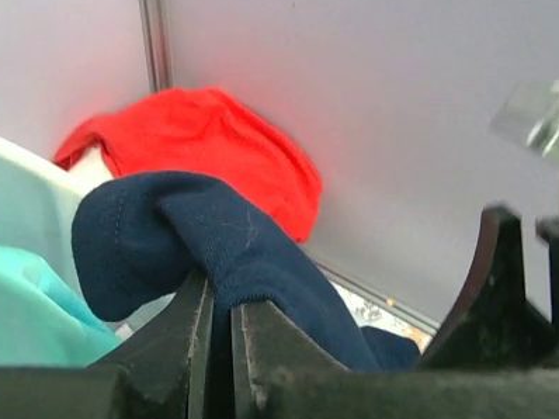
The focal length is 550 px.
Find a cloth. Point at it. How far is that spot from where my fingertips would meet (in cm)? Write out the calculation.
Where the fingertips would meet: at (217, 268), depth ≈ 14.9 cm
Cloth: at (176, 130), depth ≈ 84.5 cm
Ahead = object depth - fingertip depth = 84.5 - 14.9 = 69.6 cm
Right of the fingertips ≈ -8.1 cm
Down from the fingertips ≈ -12.7 cm
Total distance = √(ahead² + right² + down²) = √(69.6² + (-8.1)² + (-12.7)²) = 71.2 cm
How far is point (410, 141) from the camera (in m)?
0.709
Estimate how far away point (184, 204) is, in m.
0.142
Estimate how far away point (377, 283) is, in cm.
89.5
